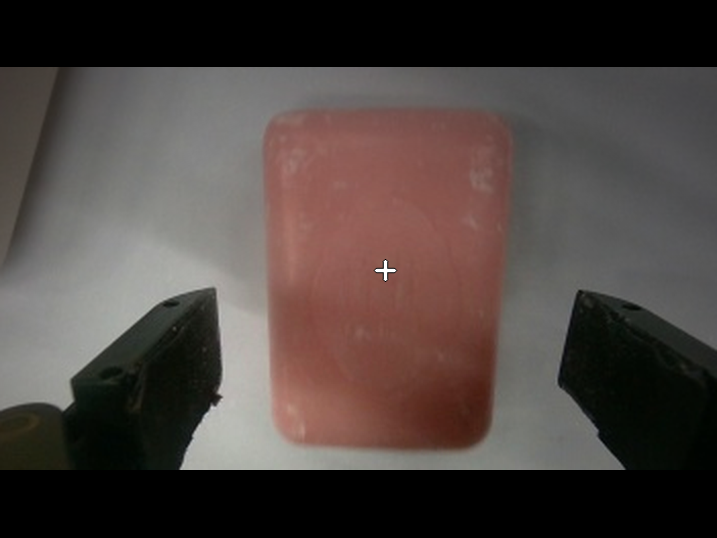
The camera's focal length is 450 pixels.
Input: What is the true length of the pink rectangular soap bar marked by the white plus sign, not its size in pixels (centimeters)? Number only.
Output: 7.4
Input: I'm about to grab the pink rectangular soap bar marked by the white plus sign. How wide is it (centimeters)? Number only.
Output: 5.1
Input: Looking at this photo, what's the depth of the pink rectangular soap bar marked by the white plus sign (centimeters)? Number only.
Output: 9.3
